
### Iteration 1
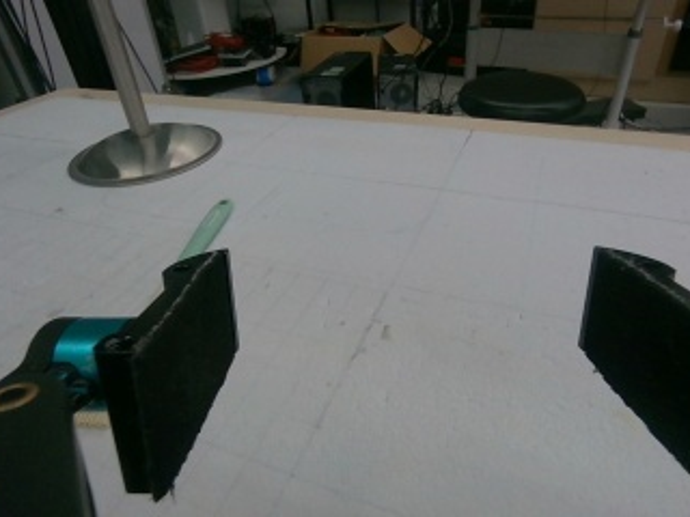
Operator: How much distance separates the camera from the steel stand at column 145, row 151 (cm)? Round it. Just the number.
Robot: 46

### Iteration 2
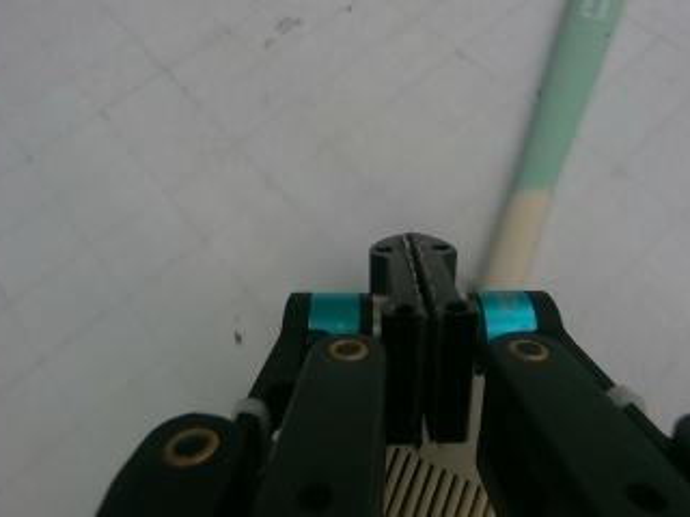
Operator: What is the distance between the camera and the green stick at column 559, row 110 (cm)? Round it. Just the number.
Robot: 13
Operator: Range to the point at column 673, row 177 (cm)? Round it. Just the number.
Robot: 12

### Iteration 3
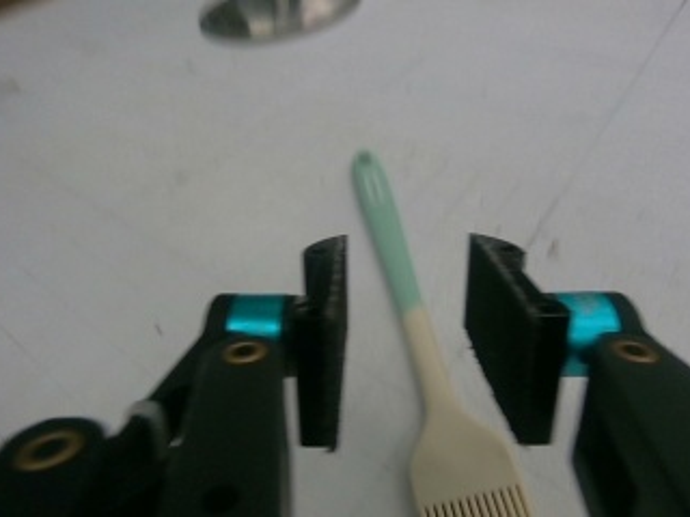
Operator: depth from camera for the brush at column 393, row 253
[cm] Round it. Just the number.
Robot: 20
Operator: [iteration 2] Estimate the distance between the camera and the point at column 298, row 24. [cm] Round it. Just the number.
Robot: 15

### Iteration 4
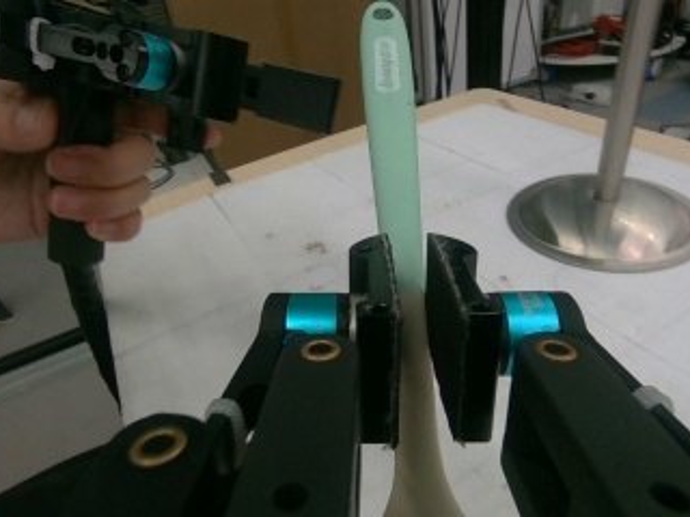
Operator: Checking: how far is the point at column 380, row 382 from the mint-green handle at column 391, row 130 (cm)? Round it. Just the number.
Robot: 6
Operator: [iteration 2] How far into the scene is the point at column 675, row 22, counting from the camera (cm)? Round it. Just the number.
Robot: 14
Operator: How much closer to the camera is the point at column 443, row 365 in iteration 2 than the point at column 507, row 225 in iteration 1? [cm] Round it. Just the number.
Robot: 25
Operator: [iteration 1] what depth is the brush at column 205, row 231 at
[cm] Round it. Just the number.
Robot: 35
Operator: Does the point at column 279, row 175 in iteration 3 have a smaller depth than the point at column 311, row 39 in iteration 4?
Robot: yes
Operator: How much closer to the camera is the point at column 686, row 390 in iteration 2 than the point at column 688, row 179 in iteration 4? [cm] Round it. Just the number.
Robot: 30
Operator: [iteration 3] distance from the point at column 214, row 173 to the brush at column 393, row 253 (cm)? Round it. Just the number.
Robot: 12
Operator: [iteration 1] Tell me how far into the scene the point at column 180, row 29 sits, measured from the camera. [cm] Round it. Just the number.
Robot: 329
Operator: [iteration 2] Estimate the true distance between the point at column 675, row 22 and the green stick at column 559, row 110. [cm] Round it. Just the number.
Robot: 5
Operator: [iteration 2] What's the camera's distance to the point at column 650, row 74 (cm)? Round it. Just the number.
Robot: 13
